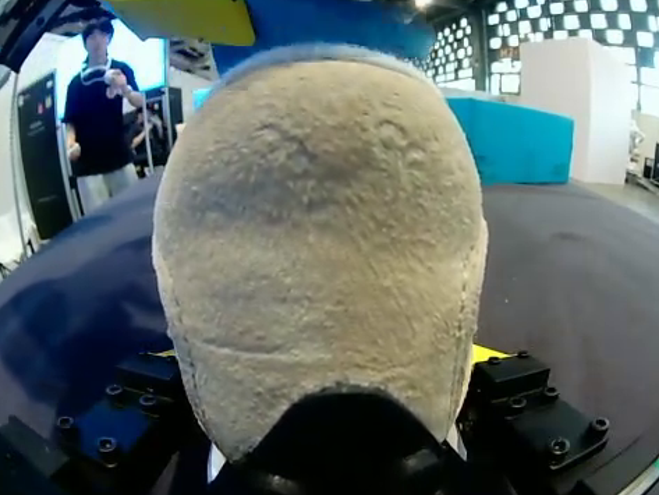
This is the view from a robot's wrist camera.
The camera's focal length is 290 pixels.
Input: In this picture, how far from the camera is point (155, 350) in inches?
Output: 5.4
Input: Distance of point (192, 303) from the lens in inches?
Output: 2.2
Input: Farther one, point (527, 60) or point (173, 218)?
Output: point (527, 60)
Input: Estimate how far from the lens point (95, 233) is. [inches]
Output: 11.8
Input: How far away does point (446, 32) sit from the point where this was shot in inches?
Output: 192.9
